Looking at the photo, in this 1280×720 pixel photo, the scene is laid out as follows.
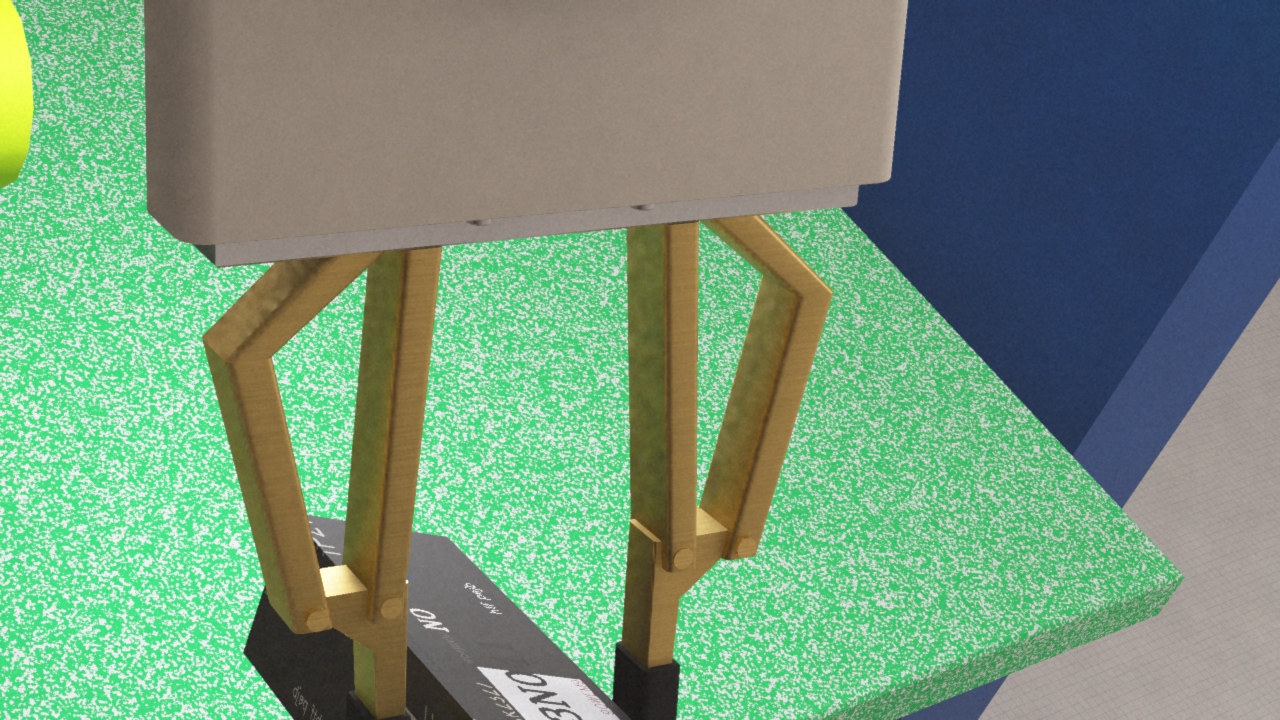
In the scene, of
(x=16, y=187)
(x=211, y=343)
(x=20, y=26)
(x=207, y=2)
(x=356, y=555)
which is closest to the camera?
(x=207, y=2)

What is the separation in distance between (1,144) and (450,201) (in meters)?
0.406

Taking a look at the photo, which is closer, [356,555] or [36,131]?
[356,555]

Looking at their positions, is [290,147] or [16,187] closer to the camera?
[290,147]

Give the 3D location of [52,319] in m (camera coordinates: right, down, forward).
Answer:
(-0.234, -0.016, 0.952)

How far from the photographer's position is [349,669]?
524 mm

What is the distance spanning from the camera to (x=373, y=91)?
0.418 meters

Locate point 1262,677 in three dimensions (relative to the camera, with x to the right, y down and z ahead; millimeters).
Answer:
(560, 286, 2151)

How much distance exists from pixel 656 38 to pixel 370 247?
0.214 feet

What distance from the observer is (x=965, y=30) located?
1.479 m

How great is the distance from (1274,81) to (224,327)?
3.238ft

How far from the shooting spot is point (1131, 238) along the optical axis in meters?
1.410

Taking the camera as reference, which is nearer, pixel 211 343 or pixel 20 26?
pixel 211 343

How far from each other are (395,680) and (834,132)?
0.452ft

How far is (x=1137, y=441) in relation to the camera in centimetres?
152.4

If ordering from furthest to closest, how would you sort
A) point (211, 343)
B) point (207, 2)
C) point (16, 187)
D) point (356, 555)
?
point (16, 187), point (356, 555), point (211, 343), point (207, 2)

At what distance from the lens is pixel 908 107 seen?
152.6cm

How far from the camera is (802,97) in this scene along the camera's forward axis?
461 millimetres

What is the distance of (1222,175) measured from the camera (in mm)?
1354

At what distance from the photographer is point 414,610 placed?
527 millimetres

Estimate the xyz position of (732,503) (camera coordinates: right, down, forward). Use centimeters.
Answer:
(1.9, 3.0, 49.7)

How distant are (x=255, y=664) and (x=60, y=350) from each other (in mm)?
407

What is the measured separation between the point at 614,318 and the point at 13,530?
31.4 centimetres
